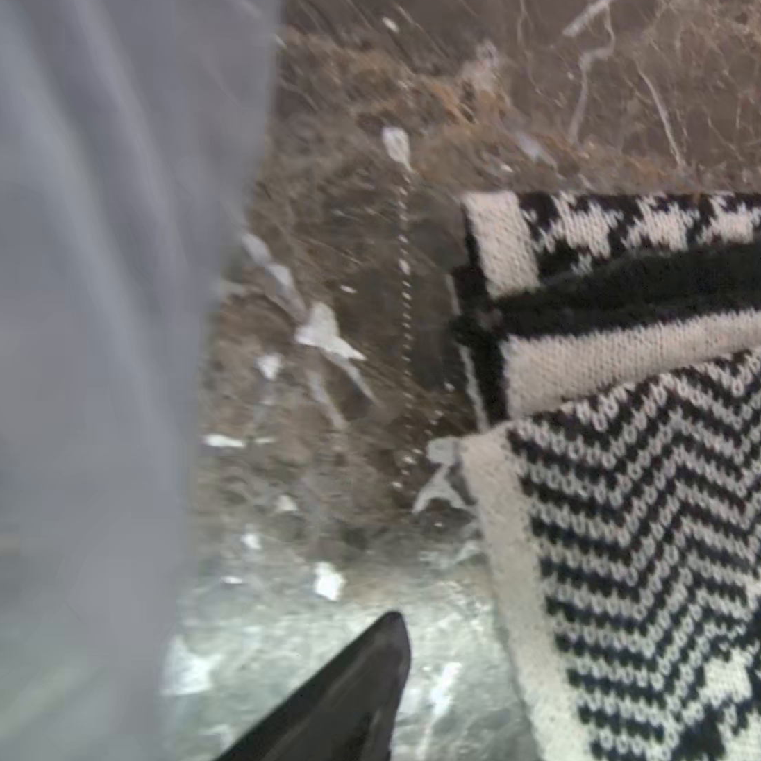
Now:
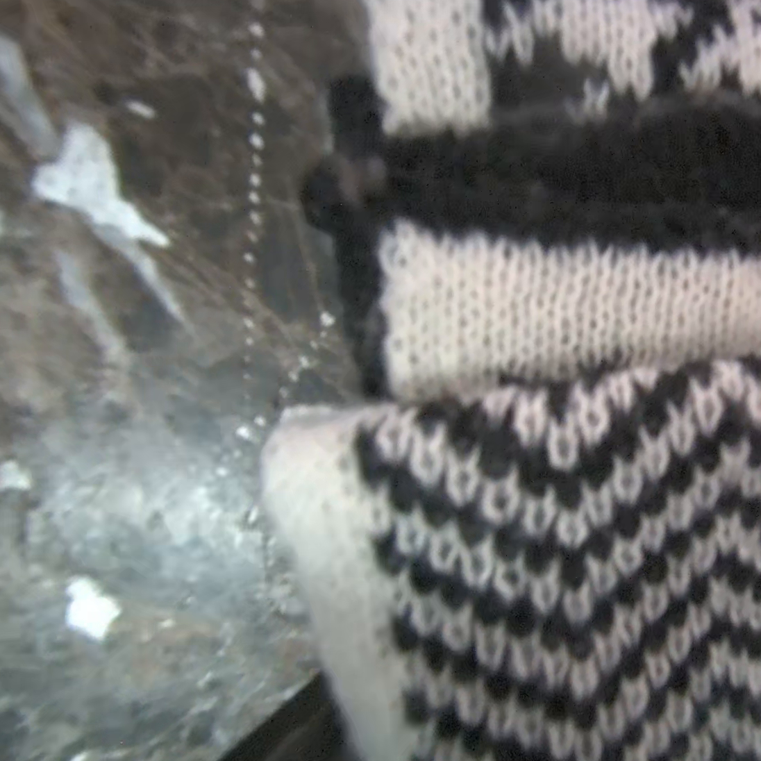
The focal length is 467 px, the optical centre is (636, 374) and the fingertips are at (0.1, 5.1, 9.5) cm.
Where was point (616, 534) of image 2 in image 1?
[628, 460]
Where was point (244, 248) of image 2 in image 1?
[402, 353]
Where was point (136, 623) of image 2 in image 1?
[354, 587]
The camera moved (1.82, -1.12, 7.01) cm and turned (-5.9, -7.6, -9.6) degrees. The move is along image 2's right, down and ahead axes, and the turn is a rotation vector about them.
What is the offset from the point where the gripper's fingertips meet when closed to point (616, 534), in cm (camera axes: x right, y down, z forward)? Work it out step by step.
Same point in image 1: (628, 460)
Lens distortion: small
Corrected for the turn = (628, 460) rotated by (5.9, 7.6, 9.6) degrees = (679, 414)
Parallax in y = 414 - 534 = -120 px
Pixels from centre = 414 - 374 = 40 px
Depth = (focal length * move down - pixels from centre * move ahead) / parallax = (467 * (-1.12) - 40 * 7.01) / (-120) = (-523.04 - 280.4) / (-120) = -803.44 / (-120) = 6.7 cm
Right of the camera: about -0.3 cm
Down from the camera: about 2.1 cm
From the fingertips = (right, down, depth) - fingertips = (-0.3, 2.1, 6.7) - (0.1, 5.1, 9.5) = (-0.4, -3.0, -2.8) cm
Between the fingers? no
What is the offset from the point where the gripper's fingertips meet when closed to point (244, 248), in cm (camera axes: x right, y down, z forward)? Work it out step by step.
Same point in image 1: (402, 353)
Lens distortion: small
Corrected for the turn = (402, 353) rotated by (5.9, 7.6, 9.6) degrees = (483, 275)
Parallax in x = 483 - 244 = 239 px
Pixels from centre = 483 - 636 = -153 px
Depth = (focal length * move right - pixels from centre * move ahead) / parallax = (467 * 1.82 - (-153) * 7.01) / 239 = (849.94 - (-1072.53)) / 239 = 1922.47 / 239 = 8.0 cm
Right of the camera: about -6.8 cm
Down from the camera: about -2.0 cm
From the fingertips = (right, down, depth) - fingertips = (-6.8, -2.0, 8.0) - (0.1, 5.1, 9.5) = (-6.9, -7.1, -1.5) cm
Between the fingers? no
